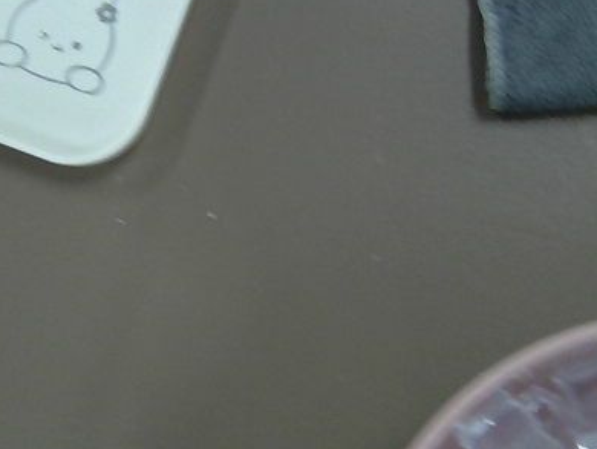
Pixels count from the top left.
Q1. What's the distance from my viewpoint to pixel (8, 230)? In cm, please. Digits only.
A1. 33.3

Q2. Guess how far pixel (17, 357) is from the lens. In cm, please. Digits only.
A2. 32.4

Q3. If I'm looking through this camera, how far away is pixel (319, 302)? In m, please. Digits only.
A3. 0.314

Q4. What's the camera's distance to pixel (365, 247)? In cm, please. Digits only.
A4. 31.5

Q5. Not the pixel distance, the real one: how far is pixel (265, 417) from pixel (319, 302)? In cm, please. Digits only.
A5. 5.5

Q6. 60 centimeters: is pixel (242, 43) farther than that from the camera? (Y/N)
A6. N

